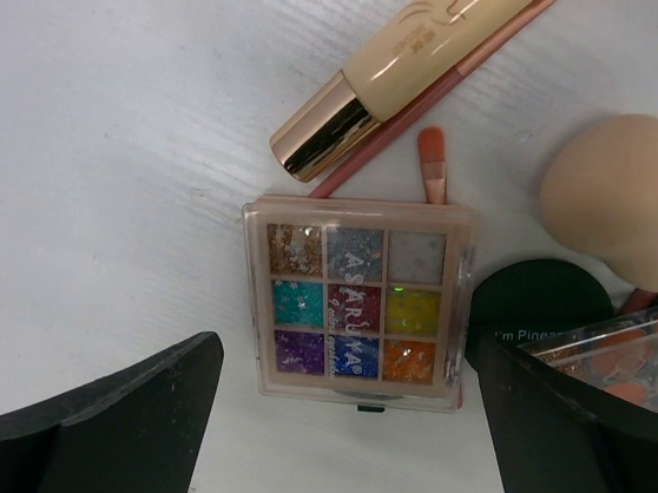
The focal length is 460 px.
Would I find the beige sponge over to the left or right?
Right
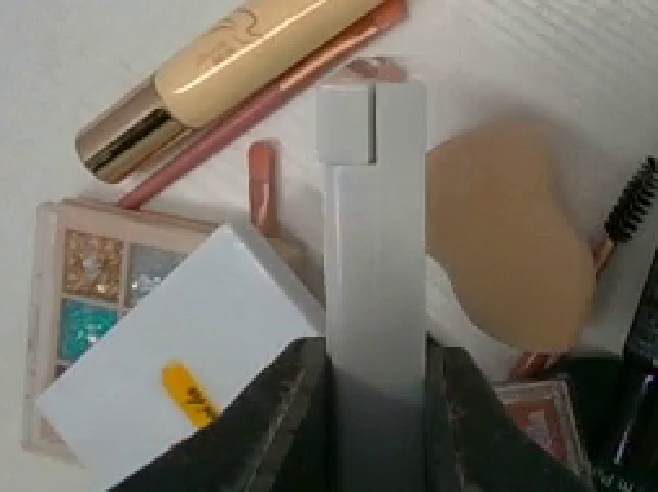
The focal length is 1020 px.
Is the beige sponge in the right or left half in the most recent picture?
Right
